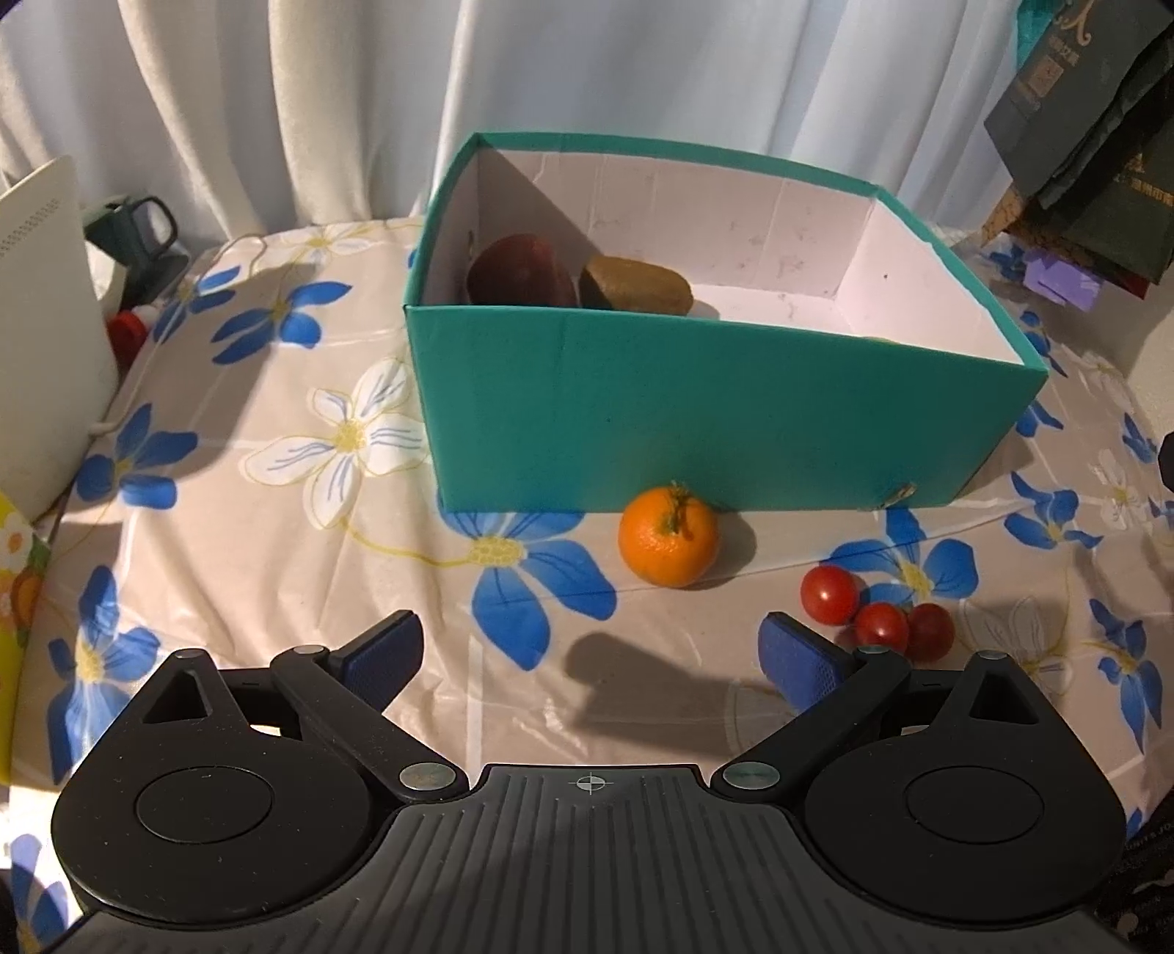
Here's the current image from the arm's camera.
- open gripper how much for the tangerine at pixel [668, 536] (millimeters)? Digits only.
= 41
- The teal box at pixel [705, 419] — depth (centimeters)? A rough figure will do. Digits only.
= 20
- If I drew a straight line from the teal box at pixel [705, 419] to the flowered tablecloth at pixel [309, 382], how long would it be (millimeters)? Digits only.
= 225
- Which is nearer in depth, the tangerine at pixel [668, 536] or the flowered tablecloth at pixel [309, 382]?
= tangerine
